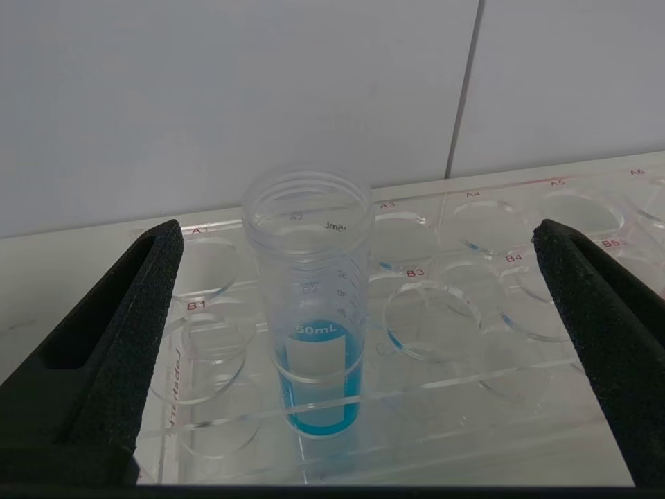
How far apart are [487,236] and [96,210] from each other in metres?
0.241

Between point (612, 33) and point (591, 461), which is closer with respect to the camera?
point (591, 461)

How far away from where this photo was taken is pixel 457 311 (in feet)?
0.757

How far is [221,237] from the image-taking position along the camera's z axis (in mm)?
275

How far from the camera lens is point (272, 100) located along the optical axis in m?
0.246

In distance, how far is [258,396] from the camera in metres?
0.205

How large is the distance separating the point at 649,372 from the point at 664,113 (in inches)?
12.55

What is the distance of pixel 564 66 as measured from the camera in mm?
268

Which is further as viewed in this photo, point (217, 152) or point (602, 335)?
point (217, 152)

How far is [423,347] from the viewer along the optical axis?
21.7cm

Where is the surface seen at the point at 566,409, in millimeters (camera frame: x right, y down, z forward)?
(106, 73, 205)

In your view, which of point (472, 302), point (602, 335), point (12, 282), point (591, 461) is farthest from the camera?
point (12, 282)

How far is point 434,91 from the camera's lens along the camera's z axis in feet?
0.860

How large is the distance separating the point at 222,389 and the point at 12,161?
17.5cm

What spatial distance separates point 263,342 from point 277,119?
12.5 cm

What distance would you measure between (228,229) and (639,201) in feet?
0.900

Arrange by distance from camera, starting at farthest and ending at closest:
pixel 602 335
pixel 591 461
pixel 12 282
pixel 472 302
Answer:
pixel 12 282 → pixel 472 302 → pixel 591 461 → pixel 602 335

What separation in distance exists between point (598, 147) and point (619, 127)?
18 mm

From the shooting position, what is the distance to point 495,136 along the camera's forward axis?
296 millimetres

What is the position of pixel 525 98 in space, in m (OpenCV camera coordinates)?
(0.120, -0.094, 0.279)

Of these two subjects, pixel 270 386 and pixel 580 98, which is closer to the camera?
pixel 270 386

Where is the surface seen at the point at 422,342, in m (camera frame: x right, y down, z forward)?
(0.044, 0.046, 0.220)

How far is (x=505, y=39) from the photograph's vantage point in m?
0.247
